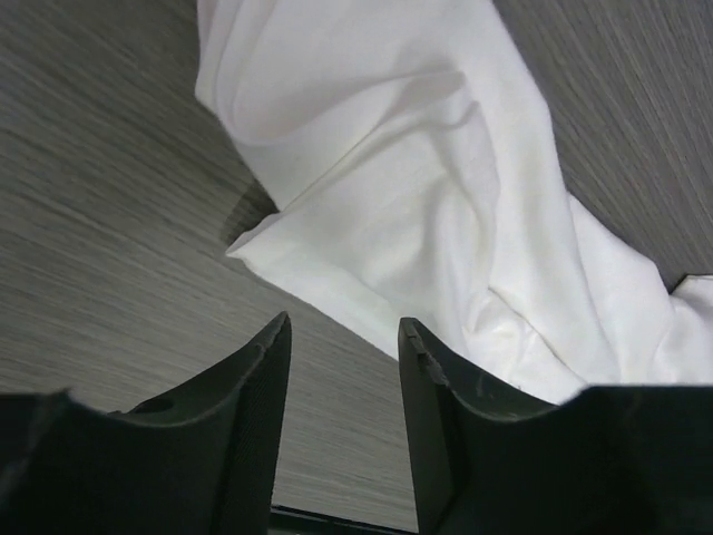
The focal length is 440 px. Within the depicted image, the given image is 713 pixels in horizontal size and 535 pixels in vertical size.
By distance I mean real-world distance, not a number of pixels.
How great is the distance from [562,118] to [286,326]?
176 millimetres

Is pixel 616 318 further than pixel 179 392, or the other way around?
pixel 616 318

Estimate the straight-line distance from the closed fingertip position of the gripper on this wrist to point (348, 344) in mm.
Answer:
94

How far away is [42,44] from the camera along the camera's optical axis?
5.37 inches

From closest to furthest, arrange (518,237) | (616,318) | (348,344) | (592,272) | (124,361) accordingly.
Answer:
1. (124,361)
2. (518,237)
3. (348,344)
4. (592,272)
5. (616,318)

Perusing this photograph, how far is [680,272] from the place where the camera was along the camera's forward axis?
320 millimetres

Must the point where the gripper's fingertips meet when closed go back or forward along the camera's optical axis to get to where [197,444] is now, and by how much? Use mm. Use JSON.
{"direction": "back", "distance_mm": 96}

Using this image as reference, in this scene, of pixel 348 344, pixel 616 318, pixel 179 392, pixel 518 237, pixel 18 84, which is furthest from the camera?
pixel 616 318

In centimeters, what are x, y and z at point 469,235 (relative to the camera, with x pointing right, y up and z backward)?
(4.6, 1.4, -18.0)

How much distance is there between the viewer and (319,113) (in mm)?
154

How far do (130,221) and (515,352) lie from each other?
22.1 centimetres

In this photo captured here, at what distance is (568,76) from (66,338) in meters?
0.26

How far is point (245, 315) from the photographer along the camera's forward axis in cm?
20.9

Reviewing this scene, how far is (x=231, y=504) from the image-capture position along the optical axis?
70mm

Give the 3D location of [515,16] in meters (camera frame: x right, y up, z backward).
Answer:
(0.067, 0.108, -0.185)

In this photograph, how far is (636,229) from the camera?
0.28 m

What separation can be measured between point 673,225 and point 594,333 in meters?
0.10

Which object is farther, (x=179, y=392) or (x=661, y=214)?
(x=661, y=214)

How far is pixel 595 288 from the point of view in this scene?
0.27 m

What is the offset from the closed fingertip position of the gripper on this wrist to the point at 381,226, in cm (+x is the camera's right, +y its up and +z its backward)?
(1.3, 3.5, -2.6)

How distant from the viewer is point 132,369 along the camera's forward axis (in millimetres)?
201

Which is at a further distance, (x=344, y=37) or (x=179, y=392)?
(x=344, y=37)

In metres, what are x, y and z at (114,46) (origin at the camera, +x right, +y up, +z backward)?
(-0.080, 0.074, -0.143)

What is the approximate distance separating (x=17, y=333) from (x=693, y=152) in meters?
0.37

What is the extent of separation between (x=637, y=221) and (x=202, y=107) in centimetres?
26.4

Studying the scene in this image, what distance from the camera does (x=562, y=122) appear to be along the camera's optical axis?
8.64 inches

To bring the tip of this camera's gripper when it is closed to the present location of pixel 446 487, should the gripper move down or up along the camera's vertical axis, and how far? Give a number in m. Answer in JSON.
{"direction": "down", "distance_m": 0.018}
